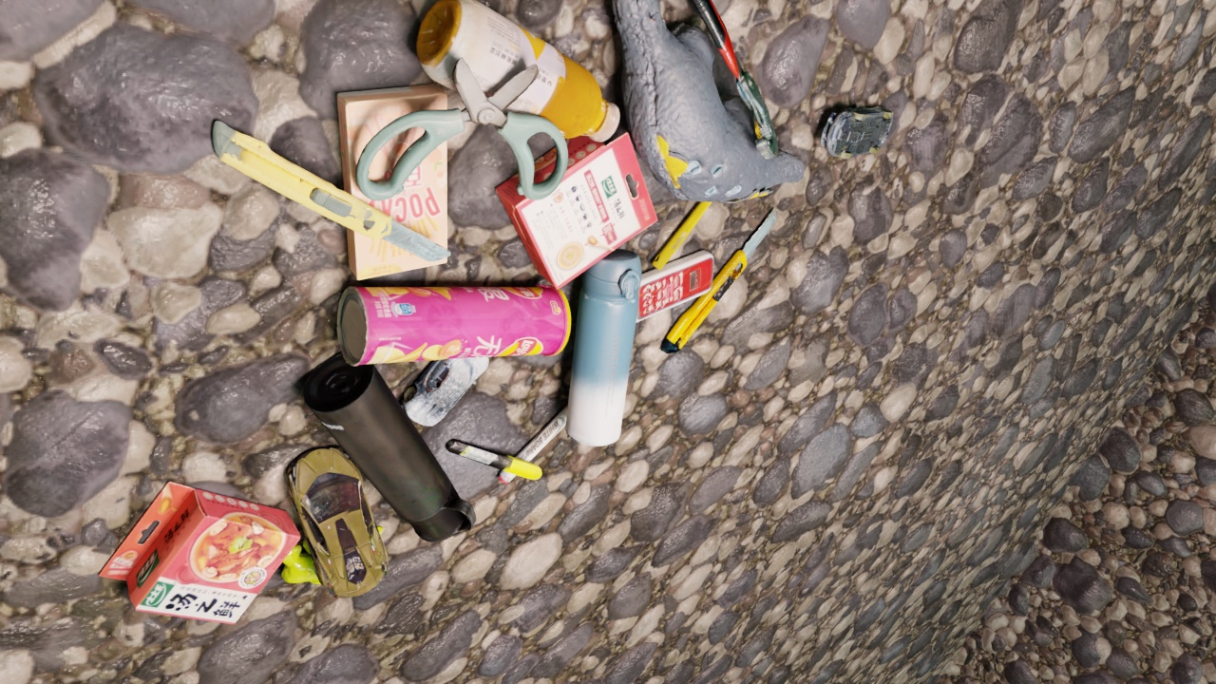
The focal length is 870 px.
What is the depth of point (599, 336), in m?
0.896
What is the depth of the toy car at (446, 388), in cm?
86.9
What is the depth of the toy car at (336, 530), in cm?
85.4
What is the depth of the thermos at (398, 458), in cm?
85.4
